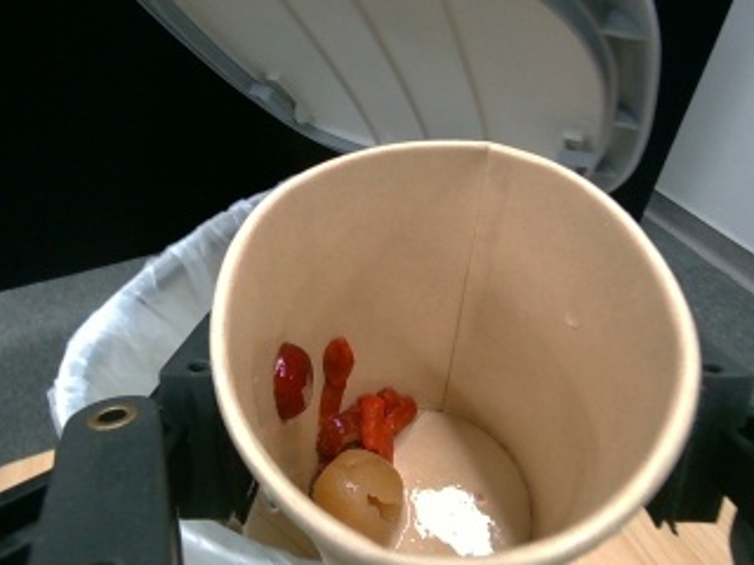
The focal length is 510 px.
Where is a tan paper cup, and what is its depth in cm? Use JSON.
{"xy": [444, 253], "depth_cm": 12.6}
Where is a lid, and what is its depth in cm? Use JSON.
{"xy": [521, 74], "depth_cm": 17.4}
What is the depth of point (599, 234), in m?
0.089
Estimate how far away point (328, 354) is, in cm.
12.8
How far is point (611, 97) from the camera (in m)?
0.155
